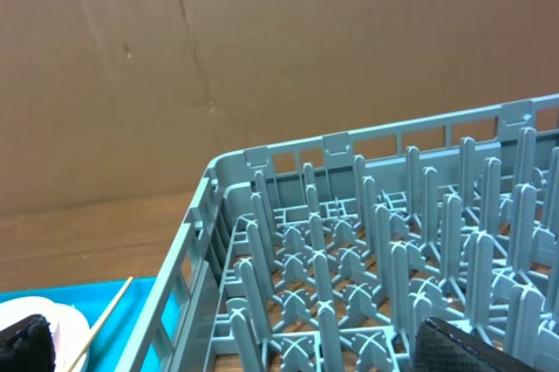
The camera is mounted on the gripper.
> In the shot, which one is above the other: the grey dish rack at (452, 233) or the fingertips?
The grey dish rack at (452, 233)
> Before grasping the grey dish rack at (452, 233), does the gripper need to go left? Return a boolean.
False
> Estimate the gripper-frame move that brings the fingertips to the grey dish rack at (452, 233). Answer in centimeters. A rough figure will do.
right by 18; down by 8; forward by 19
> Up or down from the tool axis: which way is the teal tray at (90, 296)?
down
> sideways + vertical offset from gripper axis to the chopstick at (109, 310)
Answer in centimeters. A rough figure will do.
left by 12; down by 18
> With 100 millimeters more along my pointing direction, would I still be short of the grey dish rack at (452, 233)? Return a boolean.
True
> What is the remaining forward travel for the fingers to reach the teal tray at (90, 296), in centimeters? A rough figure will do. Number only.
27
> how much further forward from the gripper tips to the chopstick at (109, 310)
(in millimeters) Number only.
212
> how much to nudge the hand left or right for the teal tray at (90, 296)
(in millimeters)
left by 163
